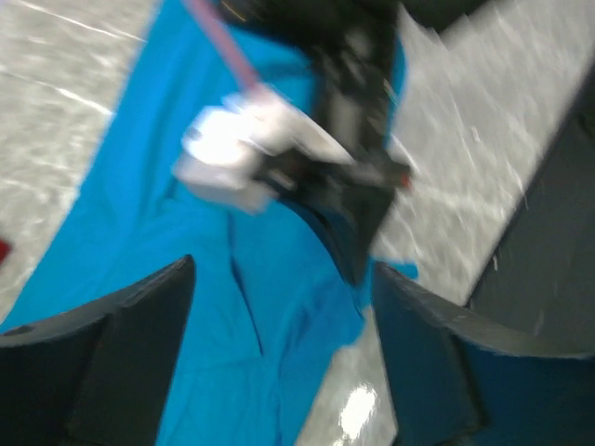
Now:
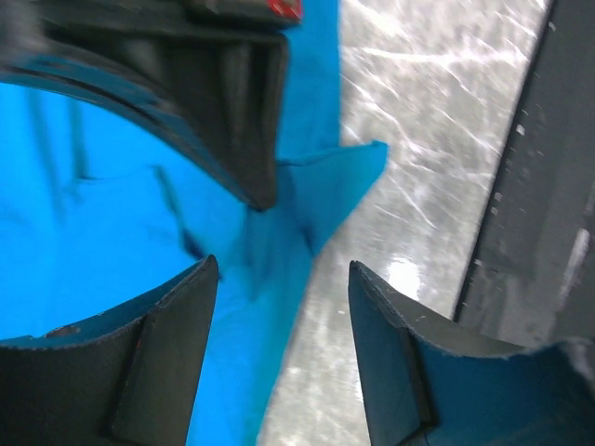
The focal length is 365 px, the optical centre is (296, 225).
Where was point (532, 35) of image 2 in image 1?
[511, 201]
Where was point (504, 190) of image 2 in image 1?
[478, 302]
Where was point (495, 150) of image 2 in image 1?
[475, 271]
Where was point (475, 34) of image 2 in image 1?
[475, 188]
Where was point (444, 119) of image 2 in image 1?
[444, 238]
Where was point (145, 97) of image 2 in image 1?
moved
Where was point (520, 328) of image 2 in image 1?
hidden
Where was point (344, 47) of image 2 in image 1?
hidden
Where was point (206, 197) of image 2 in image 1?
[258, 240]
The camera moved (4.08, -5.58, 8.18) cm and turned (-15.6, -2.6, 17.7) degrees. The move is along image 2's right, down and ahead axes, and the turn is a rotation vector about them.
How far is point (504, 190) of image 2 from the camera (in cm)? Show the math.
In image 1: (478, 302)
Lens distortion: small
Without the rotation = (478, 302) rotated by (15.6, 2.6, -17.7) degrees = (499, 141)
Parallax in y = 141 − 190 = -49 px
Pixels from centre = 141 − 225 = -84 px
Depth = (focal length × move down − pixels from centre × move ahead) ÷ parallax = (365 × (-5.58) − (-84) × 8.18) ÷ (-49) = (-2036.7 − (-687.12)) ÷ (-49) = -1349.58 ÷ (-49) = 27.5 cm
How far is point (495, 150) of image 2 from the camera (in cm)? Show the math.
In image 1: (475, 271)
Lens distortion: small
Without the rotation = (475, 271) rotated by (15.6, 2.6, -17.7) degrees = (491, 110)
Parallax in y = 110 − 150 = -40 px
Pixels from centre = 110 − 225 = -115 px
Depth = (focal length × move down − pixels from centre × move ahead) ÷ parallax = (365 × (-5.58) − (-115) × 8.18) ÷ (-40) = (-2036.7 − (-940.7)) ÷ (-40) = -1096 ÷ (-40) = 27.4 cm
